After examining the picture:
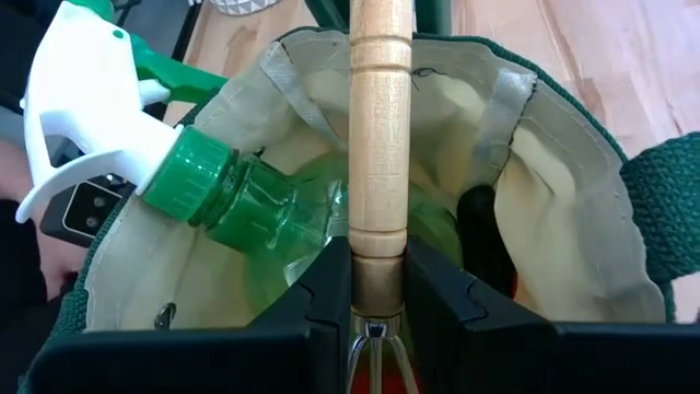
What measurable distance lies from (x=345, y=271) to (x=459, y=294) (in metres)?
0.025

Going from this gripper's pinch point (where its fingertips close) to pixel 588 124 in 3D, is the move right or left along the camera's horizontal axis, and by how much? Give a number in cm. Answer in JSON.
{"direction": "right", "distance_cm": 5.4}

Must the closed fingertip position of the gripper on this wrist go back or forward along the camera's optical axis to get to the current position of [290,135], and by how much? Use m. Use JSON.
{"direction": "forward", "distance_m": 0.043}

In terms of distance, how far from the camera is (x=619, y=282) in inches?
3.61

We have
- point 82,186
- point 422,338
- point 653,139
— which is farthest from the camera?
point 82,186

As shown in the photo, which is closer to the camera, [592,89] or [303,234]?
[303,234]

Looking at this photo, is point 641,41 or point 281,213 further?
point 641,41

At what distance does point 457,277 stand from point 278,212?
0.261 ft

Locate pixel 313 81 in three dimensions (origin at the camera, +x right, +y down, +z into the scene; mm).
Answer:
(-13, -44, 137)

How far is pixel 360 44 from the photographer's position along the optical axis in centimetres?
8.8

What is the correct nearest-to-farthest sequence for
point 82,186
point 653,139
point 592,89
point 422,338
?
point 422,338 → point 653,139 → point 592,89 → point 82,186

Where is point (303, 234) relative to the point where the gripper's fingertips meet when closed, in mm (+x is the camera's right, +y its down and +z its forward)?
(-28, -4, 26)

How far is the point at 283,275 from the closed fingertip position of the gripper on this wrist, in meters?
0.046

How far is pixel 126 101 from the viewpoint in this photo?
11.3 cm

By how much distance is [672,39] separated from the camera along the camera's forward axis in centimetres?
23.8

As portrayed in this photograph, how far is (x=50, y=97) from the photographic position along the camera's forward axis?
0.104m

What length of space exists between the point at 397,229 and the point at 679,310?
18.0 centimetres

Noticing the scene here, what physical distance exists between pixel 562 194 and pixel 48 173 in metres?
0.153

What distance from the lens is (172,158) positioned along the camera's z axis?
0.115 metres

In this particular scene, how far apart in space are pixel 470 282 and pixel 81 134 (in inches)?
4.56

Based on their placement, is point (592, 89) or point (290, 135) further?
point (592, 89)

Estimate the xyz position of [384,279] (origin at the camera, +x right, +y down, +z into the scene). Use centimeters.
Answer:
(1.0, 2.2, 9.5)

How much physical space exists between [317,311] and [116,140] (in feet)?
0.287

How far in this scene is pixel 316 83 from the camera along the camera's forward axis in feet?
0.452

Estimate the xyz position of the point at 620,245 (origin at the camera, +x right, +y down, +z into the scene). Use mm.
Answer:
(69, 12, 89)

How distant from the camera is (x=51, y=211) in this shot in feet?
0.899

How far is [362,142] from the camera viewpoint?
0.300 feet
